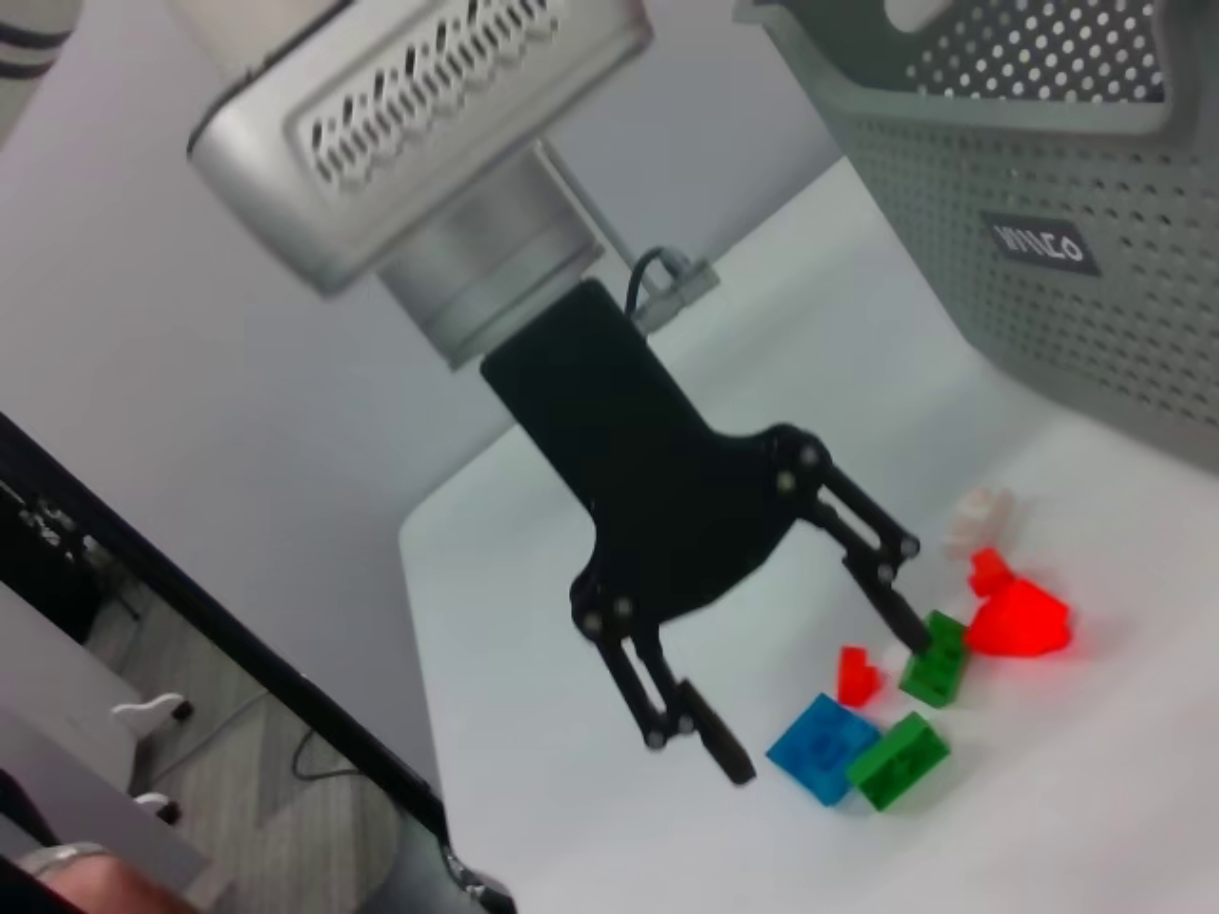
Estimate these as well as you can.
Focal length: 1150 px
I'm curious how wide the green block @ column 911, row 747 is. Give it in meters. 0.017 meters.
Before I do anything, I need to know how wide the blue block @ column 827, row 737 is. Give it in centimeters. 3.0 centimeters.
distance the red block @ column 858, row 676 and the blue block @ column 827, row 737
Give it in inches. 1.1 inches.
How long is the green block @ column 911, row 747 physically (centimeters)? 3.1 centimeters.
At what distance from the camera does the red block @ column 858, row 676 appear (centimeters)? 42.2 centimeters.
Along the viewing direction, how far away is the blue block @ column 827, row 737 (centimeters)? 40.9 centimeters.
